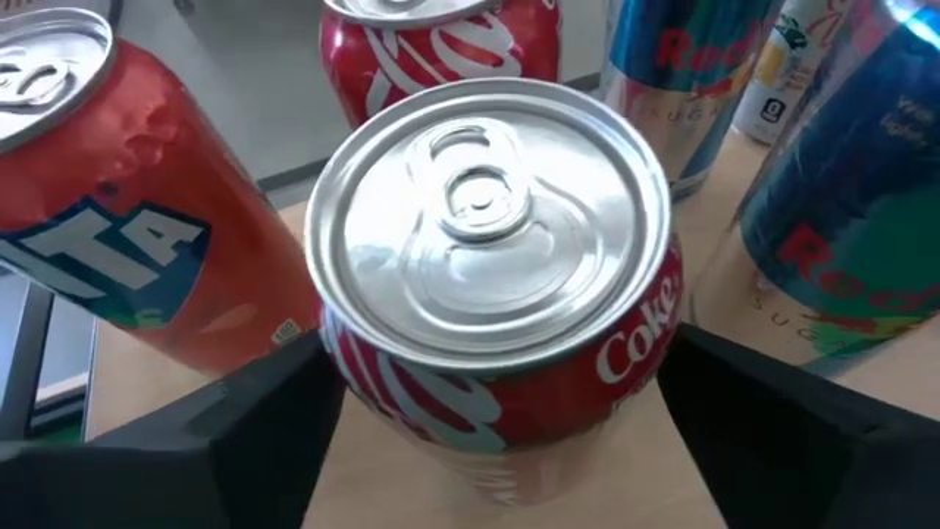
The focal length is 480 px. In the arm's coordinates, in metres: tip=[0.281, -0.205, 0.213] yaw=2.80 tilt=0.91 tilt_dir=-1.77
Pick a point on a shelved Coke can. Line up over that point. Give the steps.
Shelved Coke can: pixel (492, 294)
Where the gripper would land: (516, 347)
Error right in the picture: about 0.001 m
Error up in the picture: about -0.010 m, after correcting for the viewing angle (in raw pixels, the point is above the landing spot)
Picture right, in the arm's axes = (cos(yaw), sin(yaw)) = (cos(2.80), sin(2.80)) = (-0.942, 0.335)
Picture up, in the arm's axes = (-sin(yaw), cos(yaw)) = (-0.335, -0.942)
Move = error right * picture right + error up * picture up = 0.001 * (-0.942, 0.335) + (-0.010) * (-0.335, -0.942) = (0.002, 0.010) m
New position = tip + move = (0.281, -0.205) + (0.002, 0.010) = (0.283, -0.195) m
Distance to move = sqrt(0.002^2 + 0.010^2) = 0.010 m
Lined up to begin with (within 0.02 m)? 0.010 < 0.02, so yes
